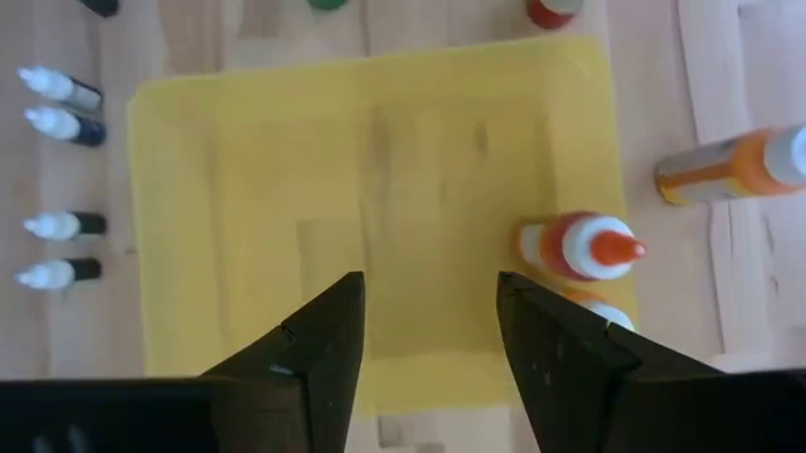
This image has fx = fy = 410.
### Distance, please: fingertips to the yellow tray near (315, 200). Answer in metres. Roughly is fine. Leave out the unit.
0.19

### Distance, please: fingertips to the orange bottle. Answer in metres. Roughly is fine. Leave out the unit.
0.10

